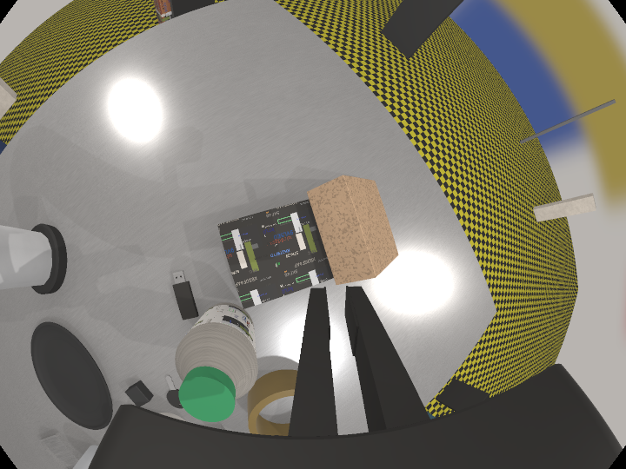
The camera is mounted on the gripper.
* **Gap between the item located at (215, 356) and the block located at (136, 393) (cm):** 11
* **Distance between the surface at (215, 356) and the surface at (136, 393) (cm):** 19
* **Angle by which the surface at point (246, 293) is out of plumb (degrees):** 90
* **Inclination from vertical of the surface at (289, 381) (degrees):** 0
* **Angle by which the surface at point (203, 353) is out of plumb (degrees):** 30
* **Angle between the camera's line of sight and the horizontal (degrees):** 73
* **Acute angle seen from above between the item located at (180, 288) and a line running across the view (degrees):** 75
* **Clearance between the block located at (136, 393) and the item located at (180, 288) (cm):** 11
